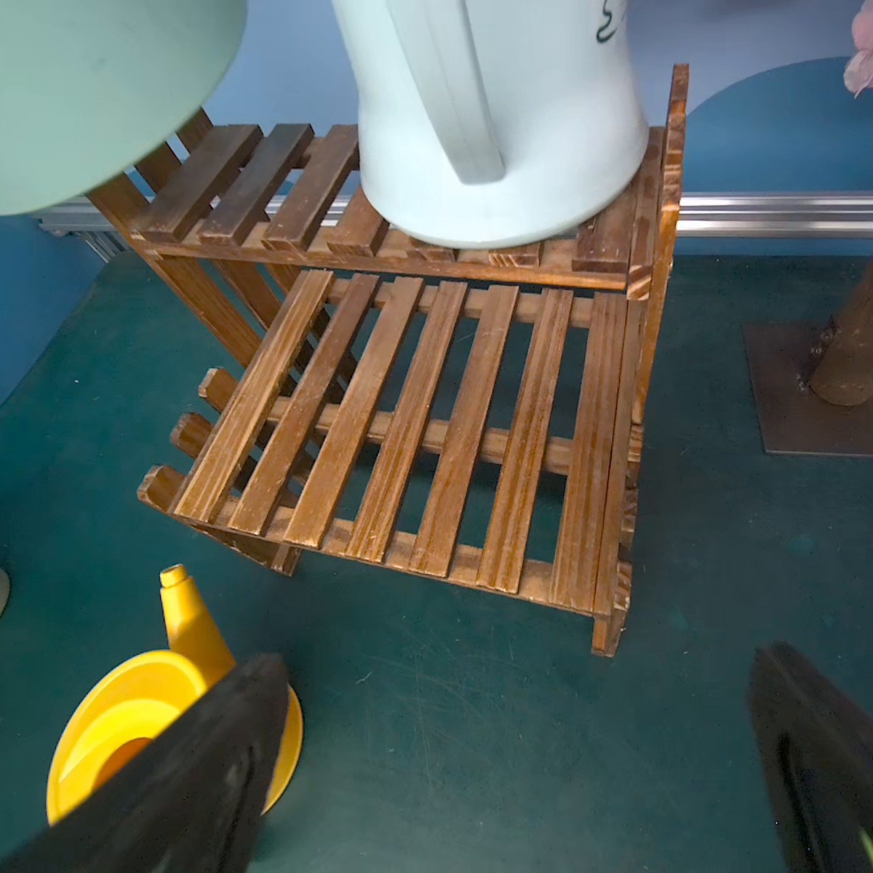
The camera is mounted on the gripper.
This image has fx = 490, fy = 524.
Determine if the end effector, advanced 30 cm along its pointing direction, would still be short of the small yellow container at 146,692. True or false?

False

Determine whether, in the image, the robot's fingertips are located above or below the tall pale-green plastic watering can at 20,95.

Below

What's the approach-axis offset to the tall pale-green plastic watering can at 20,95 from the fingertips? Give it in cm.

13.0

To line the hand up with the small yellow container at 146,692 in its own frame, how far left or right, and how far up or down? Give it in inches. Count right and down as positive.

[-8.6, 7.5]

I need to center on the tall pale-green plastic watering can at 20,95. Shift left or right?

left

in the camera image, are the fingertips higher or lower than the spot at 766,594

Lower

